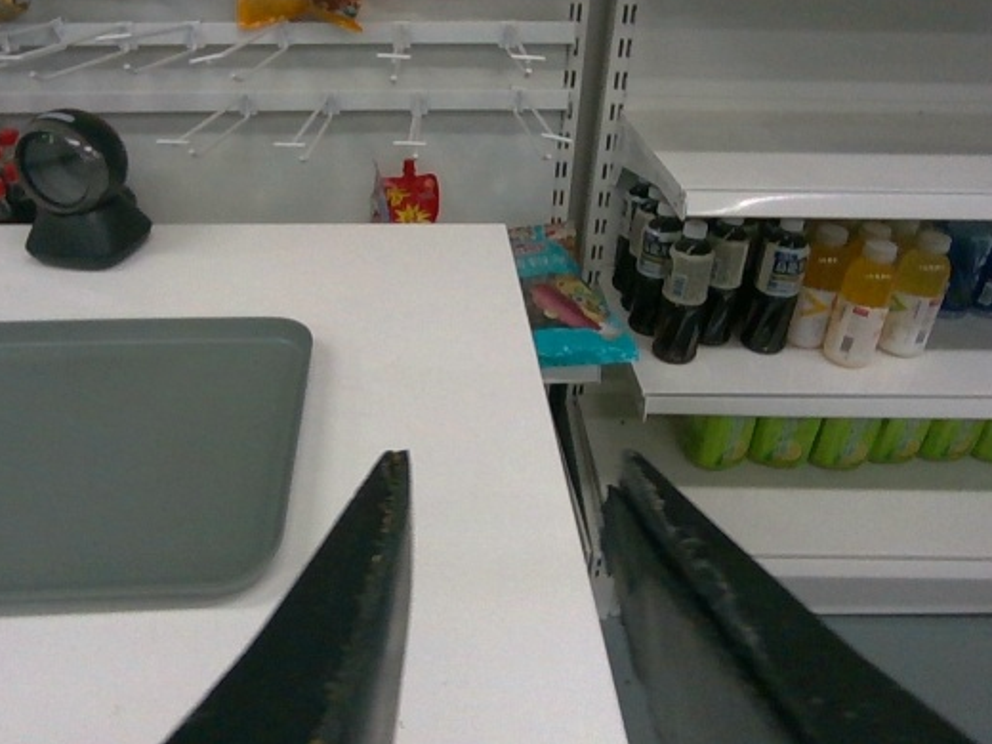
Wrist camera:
Prompt: What distance along the pointing axis separates the jaws from the tray at 37,462? Roughly is fine.
Response: Approximately 27 cm.

Prompt: Could you tell me how far to the left or right the tray at 37,462 is from the fingers? Roughly is fine.
Response: Left 25 cm.

